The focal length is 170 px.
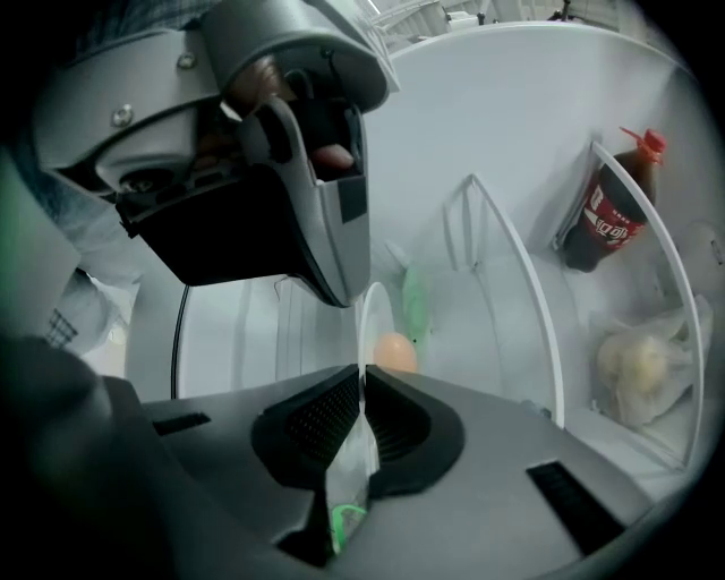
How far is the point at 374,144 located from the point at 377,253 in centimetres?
18.6

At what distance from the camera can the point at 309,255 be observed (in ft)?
0.250

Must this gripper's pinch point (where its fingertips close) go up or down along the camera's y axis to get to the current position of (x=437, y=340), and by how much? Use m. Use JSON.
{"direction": "down", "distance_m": 0.080}

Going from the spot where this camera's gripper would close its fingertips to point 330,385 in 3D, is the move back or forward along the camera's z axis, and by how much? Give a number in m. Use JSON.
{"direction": "back", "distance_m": 0.045}

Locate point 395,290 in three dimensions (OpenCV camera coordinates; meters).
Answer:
(0.065, 0.012, 0.342)

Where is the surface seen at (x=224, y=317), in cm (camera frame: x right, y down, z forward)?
(-17.6, 4.2, 18.1)

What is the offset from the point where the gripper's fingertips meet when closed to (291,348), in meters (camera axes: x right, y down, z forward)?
(-0.079, 0.023, 0.083)

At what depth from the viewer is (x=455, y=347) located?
35.3 centimetres

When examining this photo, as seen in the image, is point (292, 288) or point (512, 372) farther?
point (512, 372)

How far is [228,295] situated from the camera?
19.3 centimetres

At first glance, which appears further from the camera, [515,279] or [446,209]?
[515,279]

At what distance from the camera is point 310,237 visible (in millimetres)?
71

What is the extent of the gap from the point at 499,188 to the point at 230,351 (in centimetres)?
41.0

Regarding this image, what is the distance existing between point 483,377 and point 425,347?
0.147m

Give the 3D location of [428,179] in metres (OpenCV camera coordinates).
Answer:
(0.077, -0.124, 0.177)

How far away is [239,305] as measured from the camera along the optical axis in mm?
204

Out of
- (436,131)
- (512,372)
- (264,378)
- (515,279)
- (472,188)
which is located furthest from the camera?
(515,279)

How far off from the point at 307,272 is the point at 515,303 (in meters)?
0.432

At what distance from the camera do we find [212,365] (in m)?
0.150

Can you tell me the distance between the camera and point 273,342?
229 millimetres

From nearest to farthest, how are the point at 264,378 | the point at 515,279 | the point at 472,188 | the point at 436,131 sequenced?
the point at 436,131 → the point at 472,188 → the point at 264,378 → the point at 515,279

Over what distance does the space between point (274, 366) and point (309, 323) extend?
0.105 meters

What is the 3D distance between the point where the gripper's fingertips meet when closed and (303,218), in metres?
0.092

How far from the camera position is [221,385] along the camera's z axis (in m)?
0.151

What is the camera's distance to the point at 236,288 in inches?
8.08

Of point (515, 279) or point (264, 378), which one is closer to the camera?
point (264, 378)
